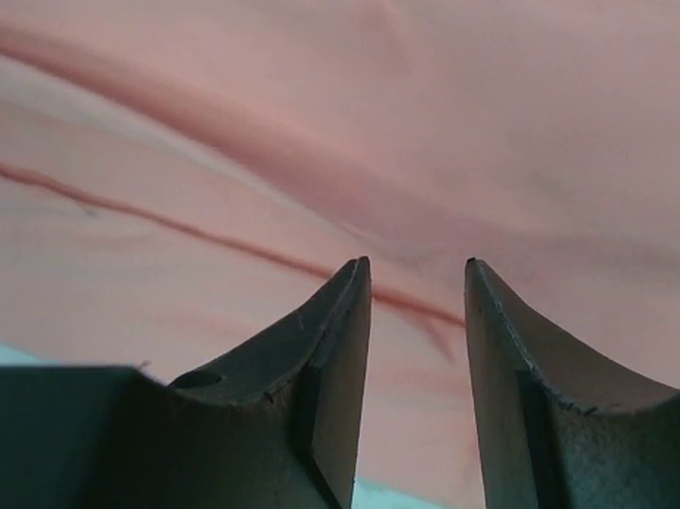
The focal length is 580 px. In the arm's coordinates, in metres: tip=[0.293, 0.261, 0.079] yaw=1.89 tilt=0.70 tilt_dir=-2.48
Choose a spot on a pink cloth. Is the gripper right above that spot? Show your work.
Pink cloth: at (196, 116)
Where the gripper would land: (466, 216)
Offset right in the picture: about -0.109 m
Offset up in the picture: about 0.034 m
Picture right, in the arm's axes = (cos(yaw), sin(yaw)) = (cos(1.89), sin(1.89)) = (-0.314, 0.949)
Picture up, in the arm's axes = (-sin(yaw), cos(yaw)) = (-0.949, -0.314)
Move = offset right * picture right + offset up * picture up = -0.109 * (-0.314, 0.949) + 0.034 * (-0.949, -0.314) = (0.002, -0.114) m
Target = tip + move = (0.293, 0.261) + (0.002, -0.114) = (0.295, 0.147) m
Length of the move = sqrt(0.002^2 + (-0.114)^2) = 0.114 m
Lined up (within 0.02 m)? 0.114 >= 0.02, so no
